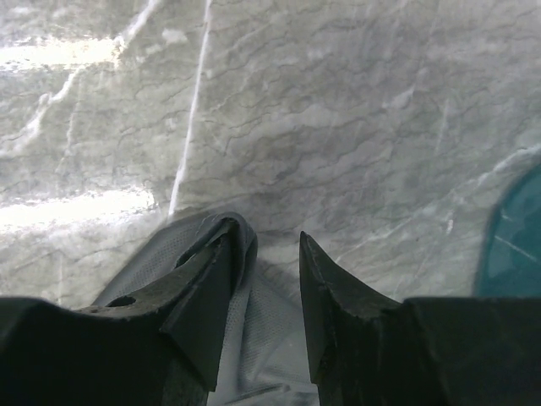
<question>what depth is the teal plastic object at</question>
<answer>roughly 21.7 cm</answer>
